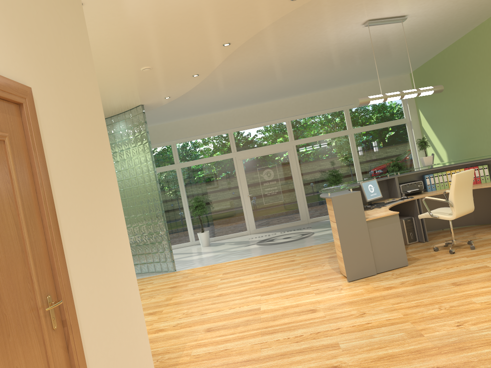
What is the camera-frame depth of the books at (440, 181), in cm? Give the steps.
Opposite edges: (439, 172), (442, 189)
True span parallel to the image plane ≈ 29.3 cm
Apparent span = √((442 − 439)² + (189 − 172)²) = 17 px
Focal length ≈ 430 px
Distance = focal length × true span ÷ apparent span = 430 × 29.3 ÷ 17 = 741.1 cm
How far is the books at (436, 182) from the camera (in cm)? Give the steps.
Opposite edges: (435, 173), (438, 190)
True span parallel to the image plane ≈ 29.5 cm
Apparent span = √((438 − 435)² + (190 − 173)²) = 17 px
Distance = focal length × true span ÷ apparent span = 430 × 29.5 ÷ 17 = 746.2 cm
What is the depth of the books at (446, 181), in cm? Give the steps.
Opposite edges: (444, 171), (447, 189)
True span parallel to the image plane ≈ 29.9 cm
Apparent span = √((447 − 444)² + (189 − 171)²) = 18 px
Distance = focal length × true span ÷ apparent span = 430 × 29.9 ÷ 18 = 714.3 cm
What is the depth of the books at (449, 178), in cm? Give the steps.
Opposite edges: (447, 171), (449, 188)
True span parallel to the image plane ≈ 28.9 cm
Apparent span = √((449 − 447)² + (188 − 171)²) = 17 px
Distance = focal length × true span ÷ apparent span = 430 × 28.9 ÷ 17 = 731.0 cm
